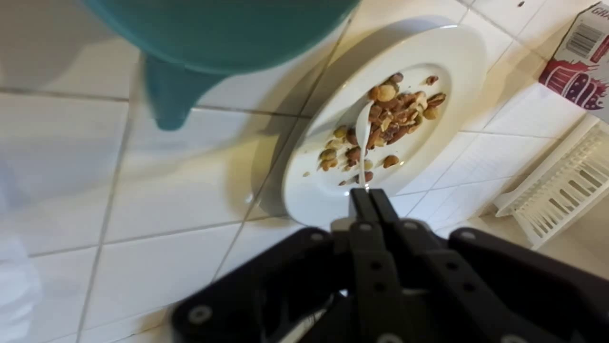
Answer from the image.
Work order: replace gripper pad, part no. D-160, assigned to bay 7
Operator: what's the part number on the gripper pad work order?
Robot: D-160
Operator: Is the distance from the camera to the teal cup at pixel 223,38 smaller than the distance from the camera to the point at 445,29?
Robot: yes
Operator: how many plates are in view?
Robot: just one
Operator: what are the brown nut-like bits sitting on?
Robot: a white plate
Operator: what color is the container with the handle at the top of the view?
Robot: It's teal.
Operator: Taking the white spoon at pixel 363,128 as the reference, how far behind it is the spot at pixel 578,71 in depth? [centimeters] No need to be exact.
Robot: 14
